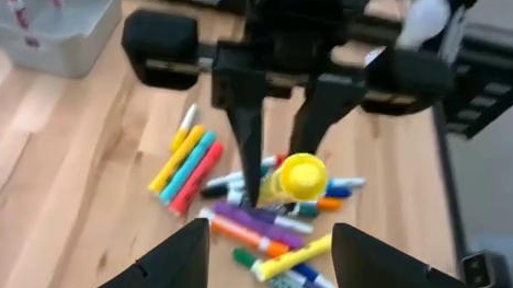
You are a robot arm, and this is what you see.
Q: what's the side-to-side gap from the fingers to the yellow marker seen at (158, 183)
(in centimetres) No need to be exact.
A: About 12 cm to the left, I think.
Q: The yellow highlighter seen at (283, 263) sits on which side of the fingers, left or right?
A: Should be right.
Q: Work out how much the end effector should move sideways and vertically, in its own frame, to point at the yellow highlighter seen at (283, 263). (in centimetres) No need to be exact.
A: You'd move 4 cm to the right and 18 cm down.
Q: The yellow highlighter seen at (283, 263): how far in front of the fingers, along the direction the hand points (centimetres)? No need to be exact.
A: 25 cm forward.
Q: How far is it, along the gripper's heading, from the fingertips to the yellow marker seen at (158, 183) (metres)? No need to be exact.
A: 0.32 m in the pointing direction.
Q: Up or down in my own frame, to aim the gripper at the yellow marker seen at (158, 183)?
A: To aim directly at the yellow marker seen at (158, 183), the end effector must shift, in its own frame, down.
